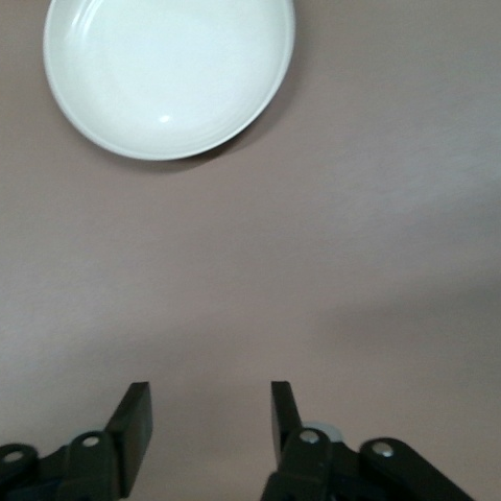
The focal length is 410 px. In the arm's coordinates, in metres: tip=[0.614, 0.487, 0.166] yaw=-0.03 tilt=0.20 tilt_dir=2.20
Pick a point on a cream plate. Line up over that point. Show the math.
Cream plate: at (171, 72)
Spot straight below the gripper: (247, 333)
Error right in the picture ~ -0.060 m
Error up in the picture ~ 0.218 m
Picture right, in the arm's axes = (cos(yaw), sin(yaw)) = (cos(-0.03), sin(-0.03)) = (1.000, -0.030)
Picture up, in the arm's axes = (-sin(yaw), cos(yaw)) = (0.030, 1.000)
Move = error right * picture right + error up * picture up = -0.060 * (1.000, -0.030) + 0.218 * (0.030, 1.000) = (-0.053, 0.220) m
New position = tip + move = (0.614, 0.487) + (-0.053, 0.220) = (0.561, 0.707) m
Distance to move = sqrt((-0.053)**2 + 0.220**2) = 0.226 m
Lined up before the move (within 0.02 m)? 0.226 >= 0.02, so no
